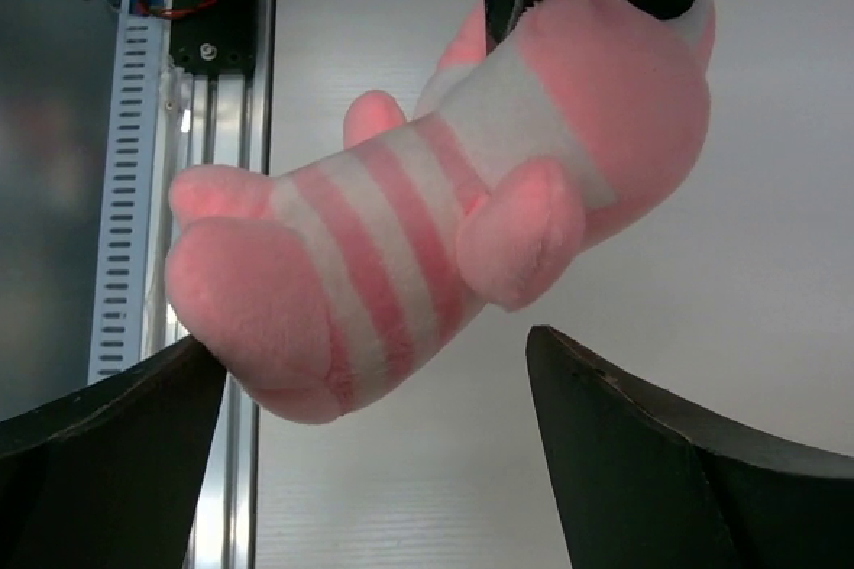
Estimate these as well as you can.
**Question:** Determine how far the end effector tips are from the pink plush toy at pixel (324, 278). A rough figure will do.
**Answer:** Approximately 2 centimetres.

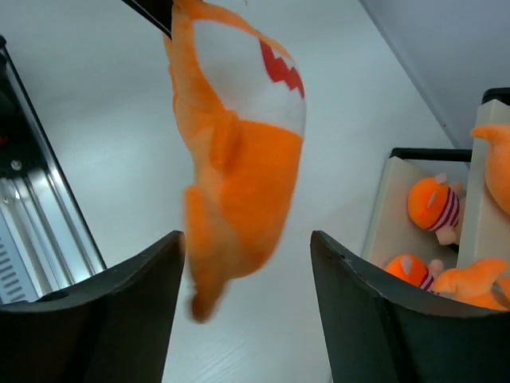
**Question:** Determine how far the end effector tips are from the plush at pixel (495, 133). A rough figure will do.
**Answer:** Approximately 32 centimetres.

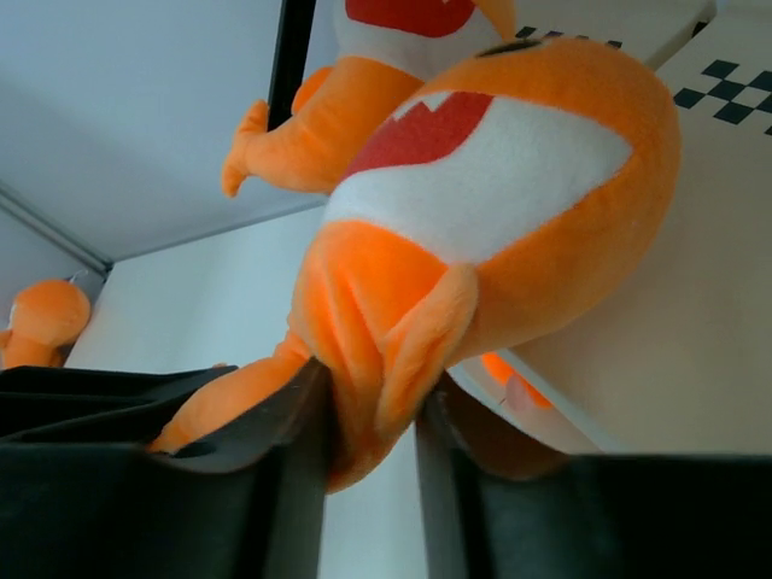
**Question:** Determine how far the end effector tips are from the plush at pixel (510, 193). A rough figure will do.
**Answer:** Approximately 6 centimetres.

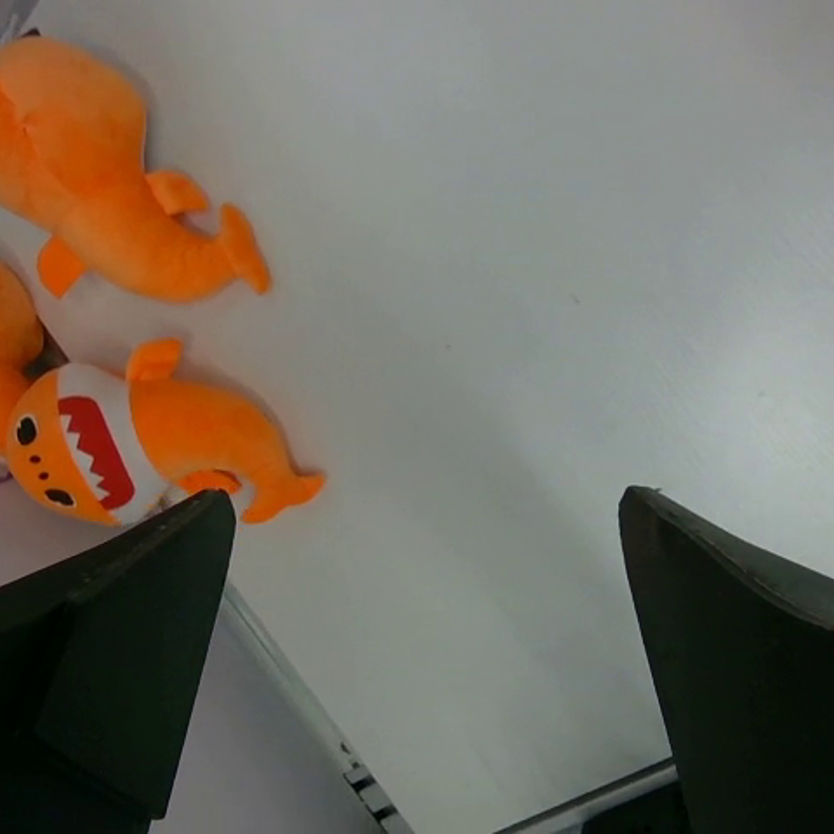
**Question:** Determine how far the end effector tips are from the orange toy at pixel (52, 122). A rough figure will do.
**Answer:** Approximately 41 centimetres.

